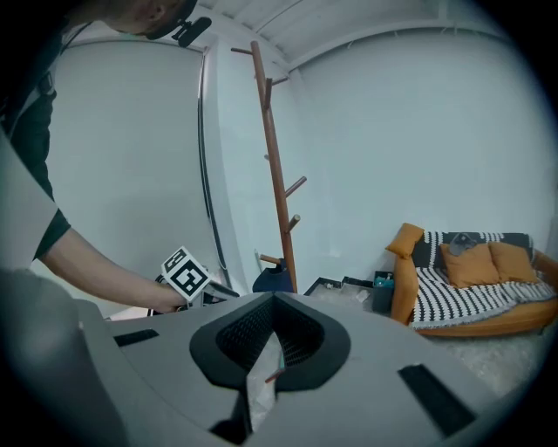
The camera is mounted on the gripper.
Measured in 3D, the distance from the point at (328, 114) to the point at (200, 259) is 162 cm.
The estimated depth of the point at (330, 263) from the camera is 137 cm.
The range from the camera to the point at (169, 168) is 59 cm.
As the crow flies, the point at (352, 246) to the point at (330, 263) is 32 cm.
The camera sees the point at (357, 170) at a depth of 100 cm.
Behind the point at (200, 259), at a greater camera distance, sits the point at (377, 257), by 27 cm.
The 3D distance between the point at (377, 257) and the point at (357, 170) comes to 82 cm.
